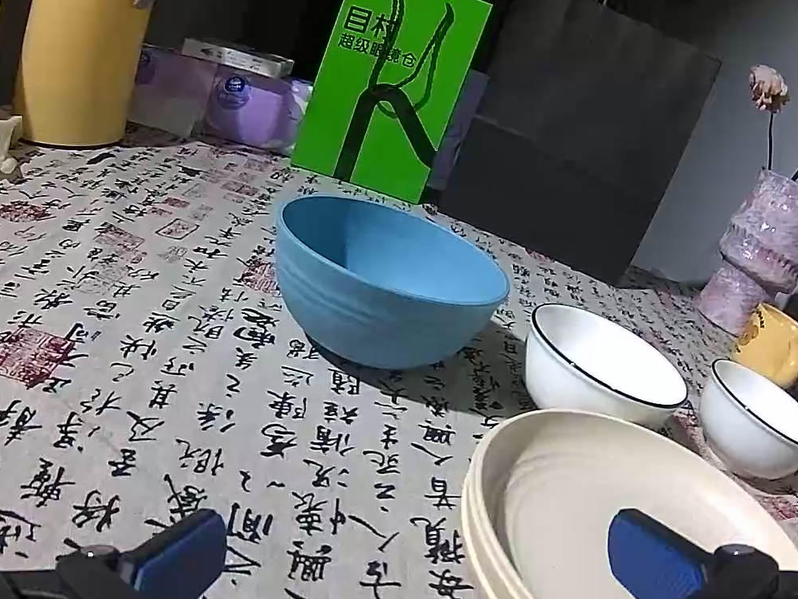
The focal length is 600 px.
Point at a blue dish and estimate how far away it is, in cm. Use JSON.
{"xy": [343, 291], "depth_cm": 31.2}
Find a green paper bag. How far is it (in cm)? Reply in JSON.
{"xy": [405, 37], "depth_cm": 64.7}
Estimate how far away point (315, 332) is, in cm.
34.2
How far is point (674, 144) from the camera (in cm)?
66.2
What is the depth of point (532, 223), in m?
0.740
